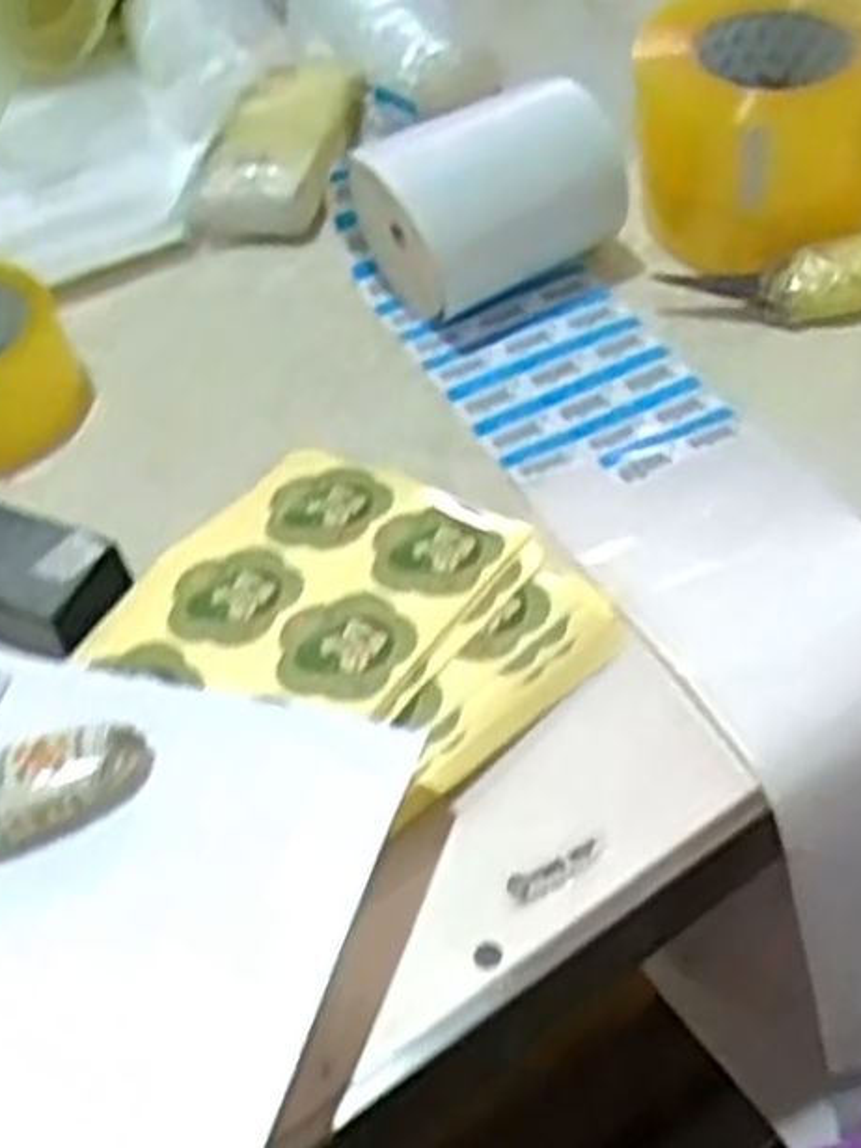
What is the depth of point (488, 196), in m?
0.659
